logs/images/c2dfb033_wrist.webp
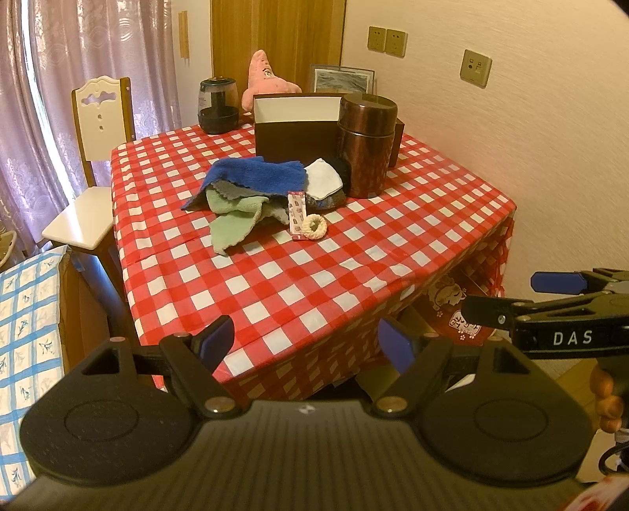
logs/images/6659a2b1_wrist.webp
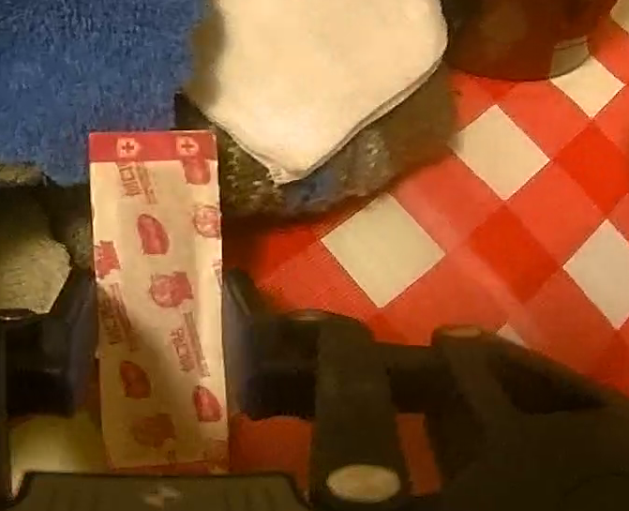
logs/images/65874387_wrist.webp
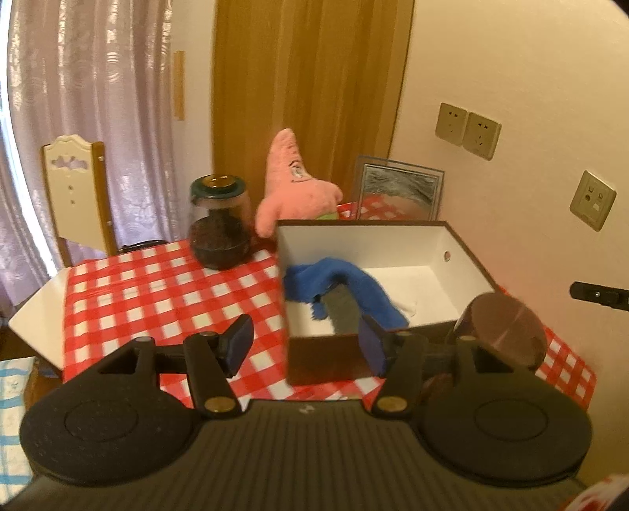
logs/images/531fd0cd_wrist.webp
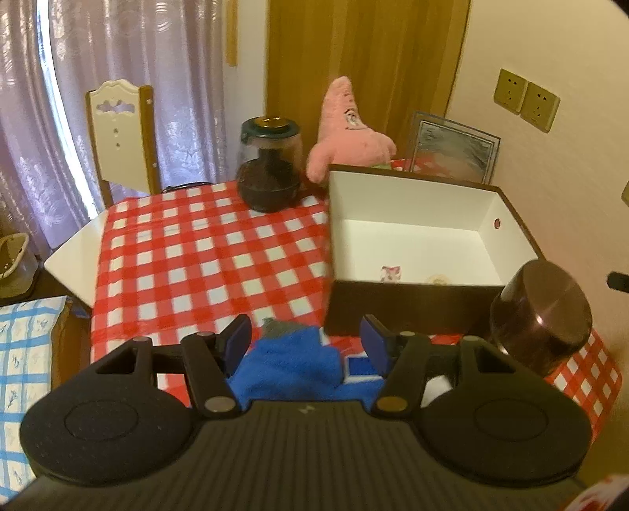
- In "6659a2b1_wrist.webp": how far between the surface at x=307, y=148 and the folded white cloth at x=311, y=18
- That's roughly 3.5cm.
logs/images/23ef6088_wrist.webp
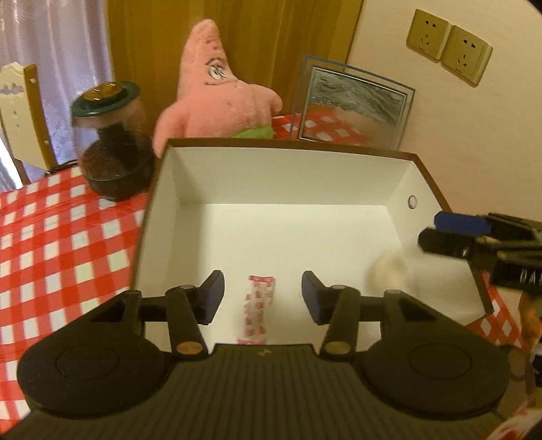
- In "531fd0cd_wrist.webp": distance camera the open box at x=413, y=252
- About 50.7cm.
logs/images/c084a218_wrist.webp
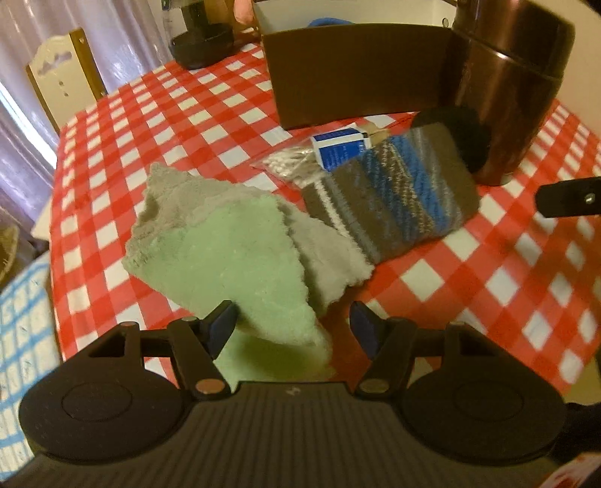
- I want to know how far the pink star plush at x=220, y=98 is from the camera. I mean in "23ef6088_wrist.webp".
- 32.0cm.
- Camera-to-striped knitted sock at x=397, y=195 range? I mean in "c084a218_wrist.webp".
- It's 20.7cm away.
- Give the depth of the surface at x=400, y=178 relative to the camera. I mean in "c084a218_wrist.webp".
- 20.8cm.
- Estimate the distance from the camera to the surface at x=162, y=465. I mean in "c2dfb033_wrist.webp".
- 3.8cm.
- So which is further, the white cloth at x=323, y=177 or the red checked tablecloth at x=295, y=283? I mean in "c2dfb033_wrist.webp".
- The white cloth is the more distant one.
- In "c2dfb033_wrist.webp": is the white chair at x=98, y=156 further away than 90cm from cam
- Yes
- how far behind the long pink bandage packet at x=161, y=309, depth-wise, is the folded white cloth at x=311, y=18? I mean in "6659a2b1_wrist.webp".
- Close to 2.3cm.
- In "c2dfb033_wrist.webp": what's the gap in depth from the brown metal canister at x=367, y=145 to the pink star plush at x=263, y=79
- 29.4cm behind.
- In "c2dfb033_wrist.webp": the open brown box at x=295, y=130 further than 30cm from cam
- Yes
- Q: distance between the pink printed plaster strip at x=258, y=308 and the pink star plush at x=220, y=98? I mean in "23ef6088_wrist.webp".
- About 27.7cm, straight-line.
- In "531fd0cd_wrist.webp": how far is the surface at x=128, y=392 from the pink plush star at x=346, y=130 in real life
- Somewhere around 55.6cm.
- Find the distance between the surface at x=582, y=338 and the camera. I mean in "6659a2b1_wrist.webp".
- It's about 20.6cm away.
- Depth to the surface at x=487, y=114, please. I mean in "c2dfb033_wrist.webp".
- Somewhere near 61.7cm.
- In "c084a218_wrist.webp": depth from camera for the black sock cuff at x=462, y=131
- The depth is 19.7cm.
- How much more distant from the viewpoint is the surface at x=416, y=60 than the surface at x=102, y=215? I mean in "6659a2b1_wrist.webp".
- 3.9cm, approximately.
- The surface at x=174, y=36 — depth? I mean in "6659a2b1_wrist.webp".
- That's 16.0cm.
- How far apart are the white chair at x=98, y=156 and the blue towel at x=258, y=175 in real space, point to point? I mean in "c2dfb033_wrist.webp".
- About 110.1cm apart.
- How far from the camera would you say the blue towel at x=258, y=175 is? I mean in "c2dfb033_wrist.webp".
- Approximately 51.7cm.
